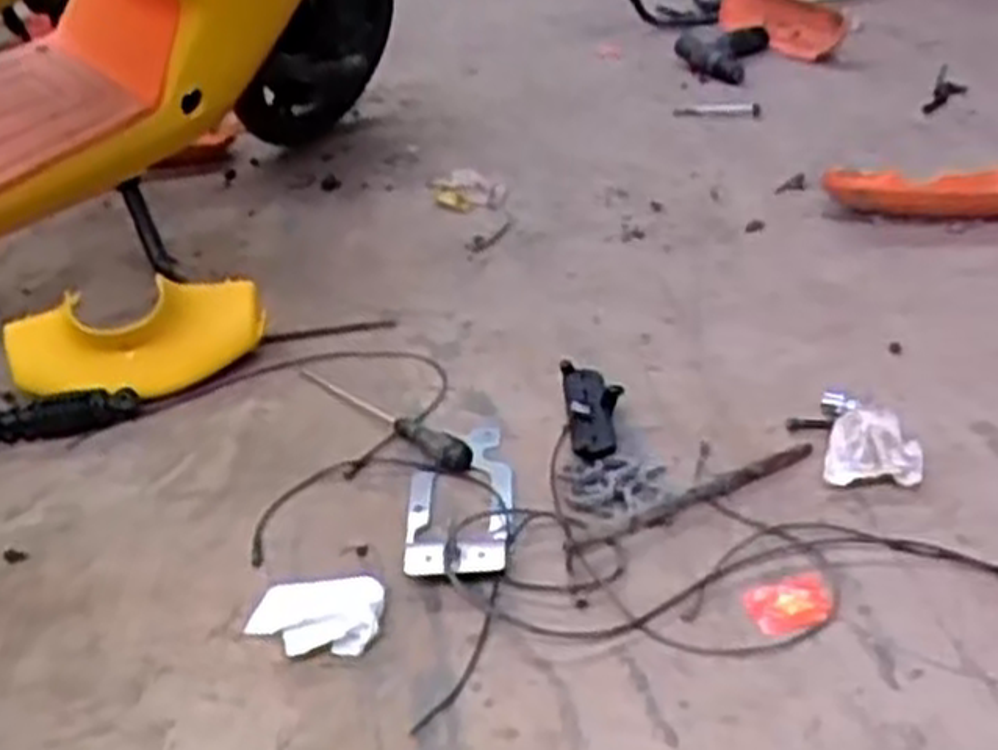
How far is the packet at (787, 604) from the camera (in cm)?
101.4
